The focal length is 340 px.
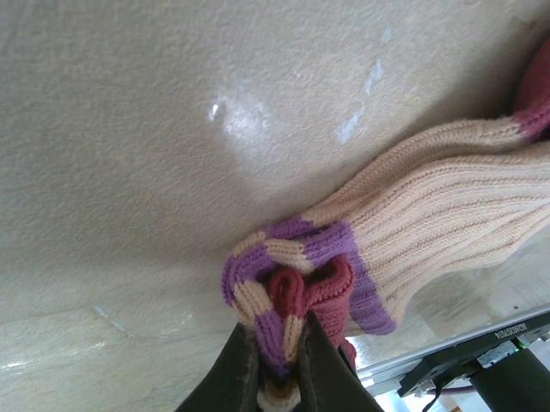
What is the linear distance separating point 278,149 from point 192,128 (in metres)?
0.020

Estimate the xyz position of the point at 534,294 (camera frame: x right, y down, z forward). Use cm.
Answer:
(21.0, 7.3, 26.4)

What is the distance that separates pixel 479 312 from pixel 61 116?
27.1 cm

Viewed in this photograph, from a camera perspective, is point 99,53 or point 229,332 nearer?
point 99,53

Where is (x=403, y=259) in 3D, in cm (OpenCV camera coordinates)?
(4.1, 1.8, 10.5)

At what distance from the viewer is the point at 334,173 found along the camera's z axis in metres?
0.084

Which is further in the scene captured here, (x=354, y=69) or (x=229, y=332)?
(x=229, y=332)

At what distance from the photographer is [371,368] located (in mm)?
233

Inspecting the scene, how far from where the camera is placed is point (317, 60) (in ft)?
0.202

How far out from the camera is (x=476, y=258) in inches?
4.93

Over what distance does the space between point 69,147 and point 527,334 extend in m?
0.400

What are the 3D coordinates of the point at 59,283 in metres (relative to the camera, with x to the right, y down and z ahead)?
(-0.048, 0.018, 0.076)

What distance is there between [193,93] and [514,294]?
0.275 m

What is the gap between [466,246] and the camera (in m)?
0.115

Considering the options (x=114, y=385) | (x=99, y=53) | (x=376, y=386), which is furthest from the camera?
(x=376, y=386)

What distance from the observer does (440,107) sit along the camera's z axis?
0.268 ft

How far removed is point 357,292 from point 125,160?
80 millimetres

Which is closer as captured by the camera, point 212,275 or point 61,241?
point 61,241

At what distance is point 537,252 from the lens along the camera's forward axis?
190 mm

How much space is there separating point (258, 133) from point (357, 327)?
0.285ft

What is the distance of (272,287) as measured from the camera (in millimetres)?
81

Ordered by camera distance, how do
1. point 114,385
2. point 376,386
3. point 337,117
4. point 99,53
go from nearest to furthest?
point 99,53 → point 337,117 → point 114,385 → point 376,386

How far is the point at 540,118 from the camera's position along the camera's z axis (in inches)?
3.23
